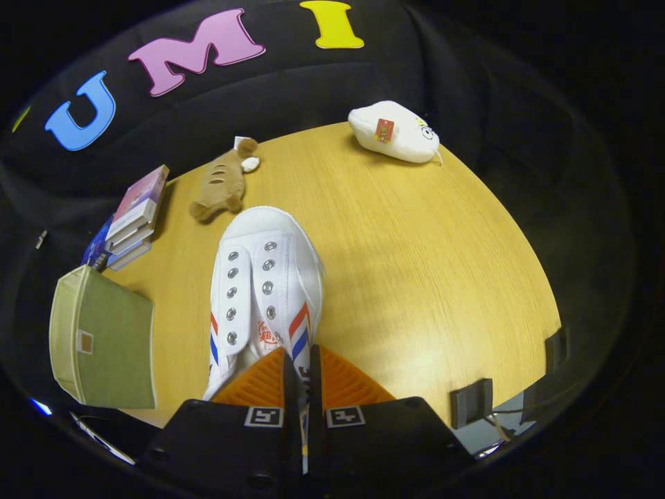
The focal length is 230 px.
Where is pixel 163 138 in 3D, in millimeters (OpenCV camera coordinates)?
(-517, -417, 487)

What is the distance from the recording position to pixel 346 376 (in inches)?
3.91

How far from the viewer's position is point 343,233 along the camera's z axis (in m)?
0.35

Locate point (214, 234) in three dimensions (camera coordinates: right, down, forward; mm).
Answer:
(-233, -36, 409)

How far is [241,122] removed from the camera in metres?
0.55

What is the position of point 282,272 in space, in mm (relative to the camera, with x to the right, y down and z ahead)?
(-33, 17, 145)

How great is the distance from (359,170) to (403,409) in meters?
0.45

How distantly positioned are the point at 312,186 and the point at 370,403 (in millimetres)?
423

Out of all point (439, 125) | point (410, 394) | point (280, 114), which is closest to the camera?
point (410, 394)

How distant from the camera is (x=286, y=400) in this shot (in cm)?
7.7

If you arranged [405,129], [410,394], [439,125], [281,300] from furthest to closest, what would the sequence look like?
[439,125] > [405,129] > [410,394] > [281,300]

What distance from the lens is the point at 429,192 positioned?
1.221 feet

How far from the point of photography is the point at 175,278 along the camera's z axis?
1.197 ft

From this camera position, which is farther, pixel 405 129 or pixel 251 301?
pixel 405 129

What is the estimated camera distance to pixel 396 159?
0.44 meters

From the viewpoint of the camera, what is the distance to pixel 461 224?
32.4 cm

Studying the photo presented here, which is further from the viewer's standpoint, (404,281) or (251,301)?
(404,281)

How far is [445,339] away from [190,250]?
0.47 metres

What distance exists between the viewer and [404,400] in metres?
0.07

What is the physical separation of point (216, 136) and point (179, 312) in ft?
1.97

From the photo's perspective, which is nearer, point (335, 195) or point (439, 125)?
point (335, 195)

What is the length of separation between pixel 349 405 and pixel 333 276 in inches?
9.49

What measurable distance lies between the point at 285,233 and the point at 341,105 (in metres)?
0.69
